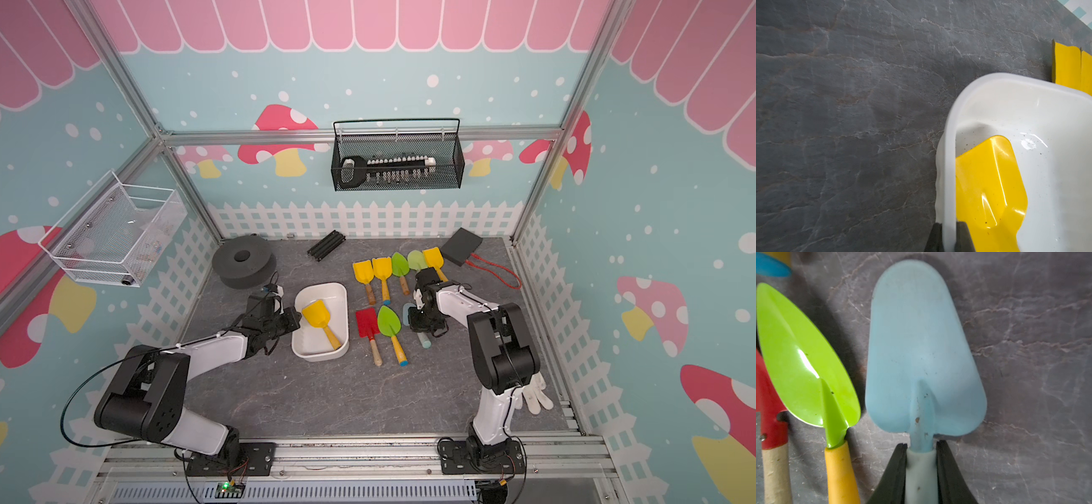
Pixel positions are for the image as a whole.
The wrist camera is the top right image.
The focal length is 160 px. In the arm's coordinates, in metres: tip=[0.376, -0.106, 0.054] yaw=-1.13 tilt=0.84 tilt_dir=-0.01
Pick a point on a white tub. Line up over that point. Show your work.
White tub: at (1066, 113)
Going straight down, the gripper lands at: (921, 221)
Gap right in the image ≈ 0.119 m
Gap up in the image ≈ 0.089 m
Image right, in the arm's axes = (cos(yaw), sin(yaw)) = (cos(-1.13), sin(-1.13)) = (0.427, -0.904)
Image up, in the arm's axes = (-sin(yaw), cos(yaw)) = (0.904, 0.427)
Move = gap right × image right + gap up × image up = 0.119 × (0.427, -0.904) + 0.089 × (0.904, 0.427) = (0.131, -0.070) m
Goal = tip + move = (0.376, -0.106) + (0.131, -0.070) = (0.507, -0.176) m
Distance to move = √(0.131² + (-0.070)²) = 0.149 m
Lined up before the move (within 0.02 m)? 0.149 ≥ 0.02, so no
